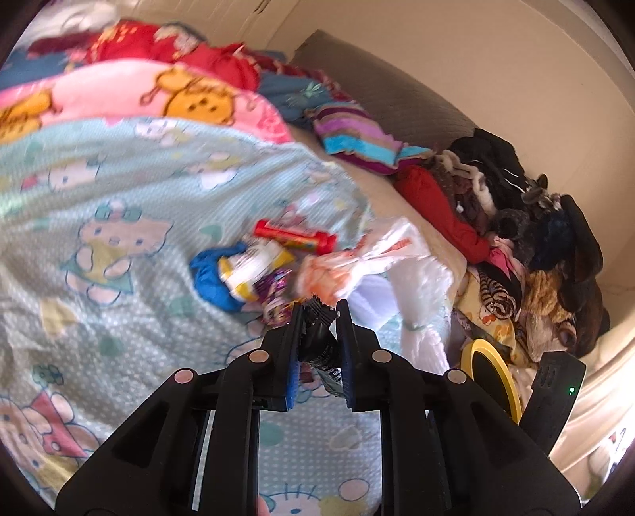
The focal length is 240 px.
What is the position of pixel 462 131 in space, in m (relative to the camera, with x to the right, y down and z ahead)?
(0.934, -0.782, 1.227)

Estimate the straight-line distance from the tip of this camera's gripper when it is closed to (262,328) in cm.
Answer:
9.6

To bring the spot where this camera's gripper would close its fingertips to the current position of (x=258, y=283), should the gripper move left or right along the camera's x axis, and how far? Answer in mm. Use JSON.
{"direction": "left", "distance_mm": 49}

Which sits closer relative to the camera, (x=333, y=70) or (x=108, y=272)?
(x=108, y=272)

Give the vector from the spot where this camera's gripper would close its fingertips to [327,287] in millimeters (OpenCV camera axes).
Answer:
(10, -3, 99)

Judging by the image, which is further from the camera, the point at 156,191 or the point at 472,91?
the point at 472,91

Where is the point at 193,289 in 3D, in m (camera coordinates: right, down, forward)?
(-0.109, 0.032, 0.195)

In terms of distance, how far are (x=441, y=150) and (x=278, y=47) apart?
2322mm

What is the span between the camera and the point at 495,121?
1203 millimetres

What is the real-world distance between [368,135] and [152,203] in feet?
2.350

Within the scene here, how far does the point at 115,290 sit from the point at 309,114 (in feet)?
2.679

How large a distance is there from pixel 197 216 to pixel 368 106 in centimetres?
164.7

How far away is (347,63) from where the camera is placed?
4.873 feet

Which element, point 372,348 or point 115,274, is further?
point 115,274

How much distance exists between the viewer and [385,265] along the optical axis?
0.900 ft

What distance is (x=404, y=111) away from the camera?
1377mm

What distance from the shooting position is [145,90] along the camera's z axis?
0.888 ft

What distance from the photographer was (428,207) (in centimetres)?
84.9

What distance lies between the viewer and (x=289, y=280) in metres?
0.214

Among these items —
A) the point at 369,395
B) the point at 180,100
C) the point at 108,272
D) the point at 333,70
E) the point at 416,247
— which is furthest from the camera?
the point at 333,70

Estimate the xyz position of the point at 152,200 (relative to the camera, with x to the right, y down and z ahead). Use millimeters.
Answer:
(-182, -58, 221)

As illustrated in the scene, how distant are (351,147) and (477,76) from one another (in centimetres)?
152.6

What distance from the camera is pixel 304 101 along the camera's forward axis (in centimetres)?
77.2

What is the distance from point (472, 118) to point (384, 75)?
2.344 ft

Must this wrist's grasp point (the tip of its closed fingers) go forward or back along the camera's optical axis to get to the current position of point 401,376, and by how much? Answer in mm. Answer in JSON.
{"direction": "back", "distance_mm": 66}

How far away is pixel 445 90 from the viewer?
1.335 metres

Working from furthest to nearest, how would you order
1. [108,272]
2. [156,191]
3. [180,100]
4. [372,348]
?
[180,100], [156,191], [108,272], [372,348]
